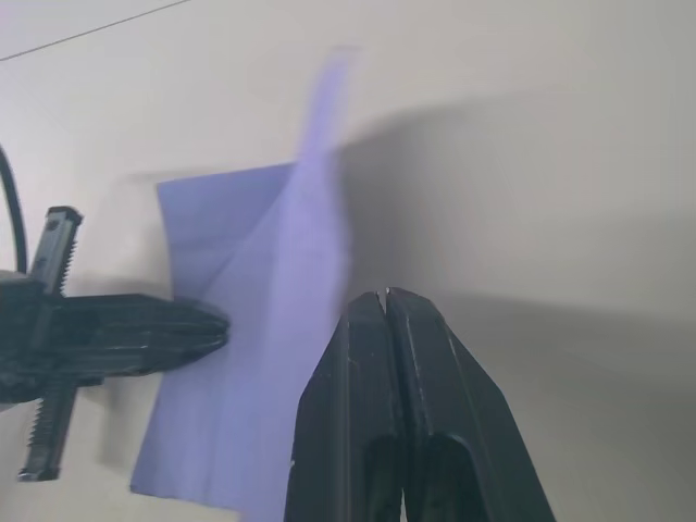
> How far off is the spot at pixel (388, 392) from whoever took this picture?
2.5 inches.
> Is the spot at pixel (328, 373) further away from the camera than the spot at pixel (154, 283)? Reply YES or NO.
NO.
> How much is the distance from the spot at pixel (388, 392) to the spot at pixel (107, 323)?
5.9 inches.
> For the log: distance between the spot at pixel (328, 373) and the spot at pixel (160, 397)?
5.9 inches.
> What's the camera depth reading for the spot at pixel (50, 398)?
6.7 inches.
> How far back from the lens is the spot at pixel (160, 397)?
7.3 inches.
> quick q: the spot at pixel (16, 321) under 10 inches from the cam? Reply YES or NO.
YES.
